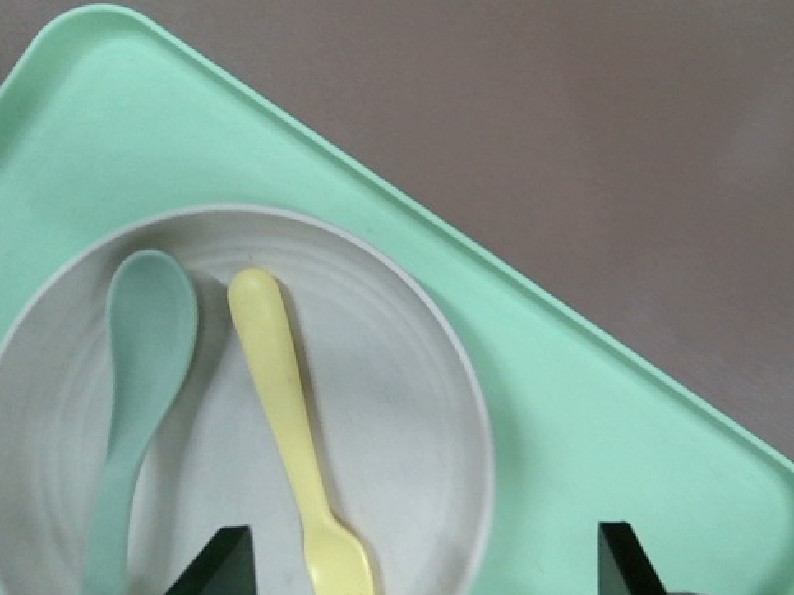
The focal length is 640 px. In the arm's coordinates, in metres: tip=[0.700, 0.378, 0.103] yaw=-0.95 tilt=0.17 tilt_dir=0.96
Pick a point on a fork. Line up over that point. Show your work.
Fork: pixel (336, 554)
Going straight down, the gripper lands at: (453, 468)
Error right in the image ≈ -0.047 m
Error up in the image ≈ -0.034 m
Image right, in the arm's axes = (cos(yaw), sin(yaw)) = (cos(-0.95), sin(-0.95)) = (0.582, -0.813)
Image up, in the arm's axes = (-sin(yaw), cos(yaw)) = (0.813, 0.582)
Move = error right × image right + error up × image up = -0.047 × (0.582, -0.813) + (-0.034) × (0.813, 0.582) = (-0.055, 0.018) m
Goal = tip + move = (0.700, 0.378) + (-0.055, 0.018) = (0.645, 0.396) m
Length of the move = √((-0.055)² + 0.018²) = 0.058 m
Lined up before moving (within 0.02 m)? 0.058 ≥ 0.02, so no
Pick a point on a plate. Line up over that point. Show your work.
Plate: pixel (401, 423)
Going straight down, the gripper lands at: (453, 468)
Error right in the image ≈ -0.021 m
Error up in the image ≈ 0.019 m
Image right, in the arm's axes = (cos(yaw), sin(yaw)) = (cos(-0.95), sin(-0.95)) = (0.582, -0.813)
Image up, in the arm's axes = (-sin(yaw), cos(yaw)) = (0.813, 0.582)
Move = error right × image right + error up × image up = -0.021 × (0.582, -0.813) + 0.019 × (0.813, 0.582) = (0.003, 0.028) m
Goal = tip + move = (0.700, 0.378) + (0.003, 0.028) = (0.703, 0.406) m
Length of the move = √(0.003² + 0.028²) = 0.028 m
Lined up before moving (within 0.02 m)? 0.028 ≥ 0.02, so no
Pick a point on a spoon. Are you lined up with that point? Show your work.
Spoon: pixel (153, 304)
Going straight down, the gripper lands at: (453, 468)
Error right in the image ≈ -0.117 m
Error up in the image ≈ 0.067 m
Image right, in the arm's axes = (cos(yaw), sin(yaw)) = (cos(-0.95), sin(-0.95)) = (0.582, -0.813)
Image up, in the arm's axes = (-sin(yaw), cos(yaw)) = (0.813, 0.582)
Move = error right × image right + error up × image up = -0.117 × (0.582, -0.813) + 0.067 × (0.813, 0.582) = (-0.014, 0.134) m
Goal = tip + move = (0.700, 0.378) + (-0.014, 0.134) = (0.686, 0.512) m
Length of the move = √((-0.014)² + 0.134²) = 0.135 m
Lined up (within 0.02 m)? 0.135 ≥ 0.02, so no
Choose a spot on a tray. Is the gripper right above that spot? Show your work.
Tray: pixel (112, 129)
Going straight down, the gripper lands at: (453, 468)
Error right in the image ≈ -0.143 m
Error up in the image ≈ 0.144 m
Image right, in the arm's axes = (cos(yaw), sin(yaw)) = (cos(-0.95), sin(-0.95)) = (0.582, -0.813)
Image up, in the arm's axes = (-sin(yaw), cos(yaw)) = (0.813, 0.582)
Move = error right × image right + error up × image up = -0.143 × (0.582, -0.813) + 0.144 × (0.813, 0.582) = (0.034, 0.200) m
Goal = tip + move = (0.700, 0.378) + (0.034, 0.200) = (0.734, 0.578) m
Length of the move = √(0.034² + 0.200²) = 0.203 m
Lined up (within 0.02 m)? 0.203 ≥ 0.02, so no
